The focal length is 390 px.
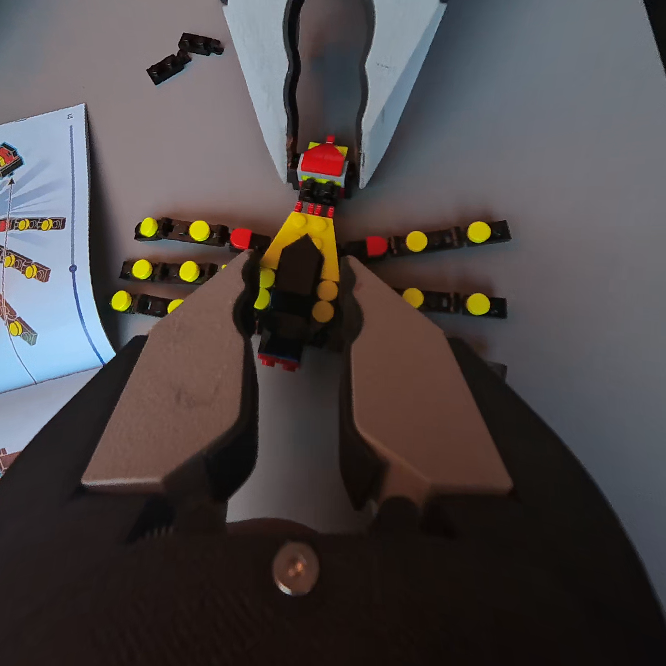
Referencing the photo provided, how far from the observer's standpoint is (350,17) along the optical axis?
181 millimetres

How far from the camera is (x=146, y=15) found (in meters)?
0.179

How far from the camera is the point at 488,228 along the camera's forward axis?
156mm

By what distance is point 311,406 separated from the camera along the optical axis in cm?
15.8

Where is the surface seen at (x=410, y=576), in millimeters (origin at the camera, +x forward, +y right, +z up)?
(54, 9, -30)

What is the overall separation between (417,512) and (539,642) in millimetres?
19

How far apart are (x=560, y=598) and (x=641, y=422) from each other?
5.33 inches

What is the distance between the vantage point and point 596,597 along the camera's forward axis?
5.8cm

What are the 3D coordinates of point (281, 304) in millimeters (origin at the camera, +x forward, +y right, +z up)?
(141, -20, 12)

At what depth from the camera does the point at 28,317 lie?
0.477ft

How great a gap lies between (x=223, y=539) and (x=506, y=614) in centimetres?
3.6

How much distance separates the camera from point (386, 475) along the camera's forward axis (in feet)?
0.235

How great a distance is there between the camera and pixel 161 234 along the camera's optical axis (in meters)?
0.155

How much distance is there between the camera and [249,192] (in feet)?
0.553

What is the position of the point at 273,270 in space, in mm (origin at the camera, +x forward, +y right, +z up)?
(143, -23, 25)
